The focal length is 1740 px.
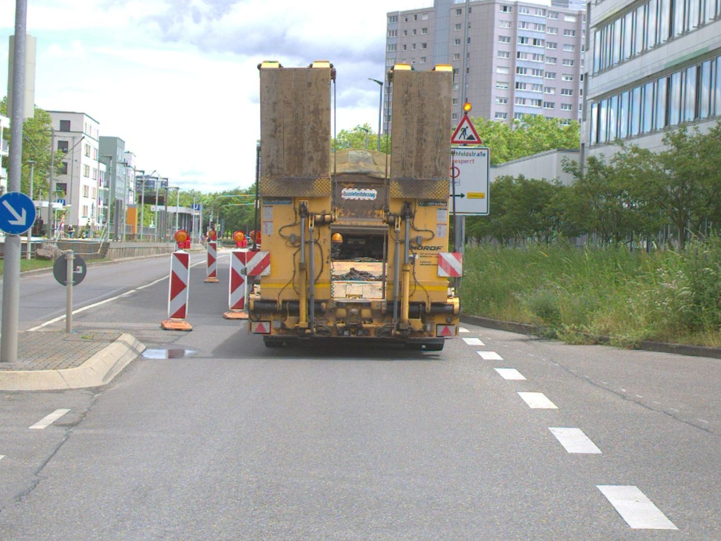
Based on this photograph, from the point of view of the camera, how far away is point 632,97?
73.9 m

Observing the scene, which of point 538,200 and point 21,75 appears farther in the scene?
point 538,200

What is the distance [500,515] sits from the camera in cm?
955

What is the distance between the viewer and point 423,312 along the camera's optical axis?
20.2 metres

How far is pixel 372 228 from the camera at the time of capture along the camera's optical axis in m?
31.3

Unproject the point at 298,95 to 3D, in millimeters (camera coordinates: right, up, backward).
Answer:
(-706, 1993, -20020)

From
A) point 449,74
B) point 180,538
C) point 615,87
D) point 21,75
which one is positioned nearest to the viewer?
point 180,538

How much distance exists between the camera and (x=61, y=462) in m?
11.3

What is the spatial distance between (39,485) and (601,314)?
51.6ft

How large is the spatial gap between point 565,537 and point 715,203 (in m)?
25.8

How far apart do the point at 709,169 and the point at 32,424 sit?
21861 mm

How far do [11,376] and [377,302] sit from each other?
5.80 m

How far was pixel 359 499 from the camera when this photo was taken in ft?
33.0

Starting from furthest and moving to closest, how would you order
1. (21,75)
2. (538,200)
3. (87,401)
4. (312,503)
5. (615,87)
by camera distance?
(615,87), (538,200), (21,75), (87,401), (312,503)

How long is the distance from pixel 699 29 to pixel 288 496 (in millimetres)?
55203

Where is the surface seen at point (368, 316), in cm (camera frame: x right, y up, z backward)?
(9, -54, -2056)

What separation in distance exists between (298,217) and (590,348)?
18.5 feet

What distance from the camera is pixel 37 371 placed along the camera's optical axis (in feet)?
54.4

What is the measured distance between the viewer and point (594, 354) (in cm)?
2268

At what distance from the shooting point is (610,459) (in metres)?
11.9

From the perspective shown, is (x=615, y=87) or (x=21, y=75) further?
(x=615, y=87)

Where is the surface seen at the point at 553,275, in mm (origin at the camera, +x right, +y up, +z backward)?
(3448, -89, -31190)
